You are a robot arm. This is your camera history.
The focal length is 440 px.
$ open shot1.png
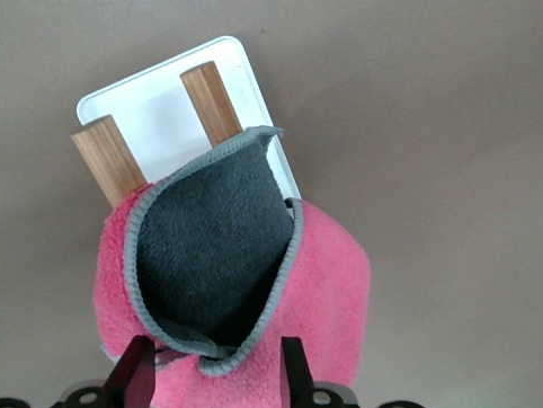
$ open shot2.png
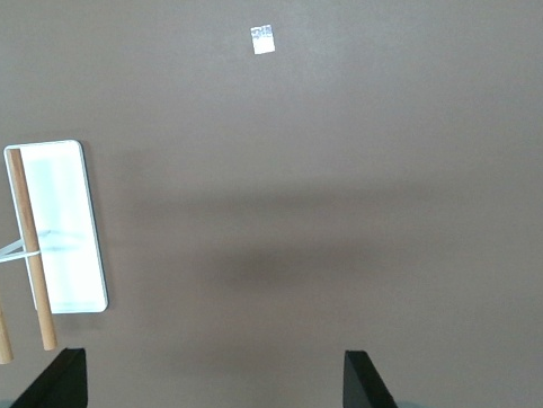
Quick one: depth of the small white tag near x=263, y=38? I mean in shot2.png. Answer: Around 51.3 centimeters.
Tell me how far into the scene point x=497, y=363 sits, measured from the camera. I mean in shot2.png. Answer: Depth: 59.3 centimeters.
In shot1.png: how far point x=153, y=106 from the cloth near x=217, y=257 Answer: Estimated: 13.3 centimeters.
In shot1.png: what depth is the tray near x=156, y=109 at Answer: Estimated at 26.1 centimeters.
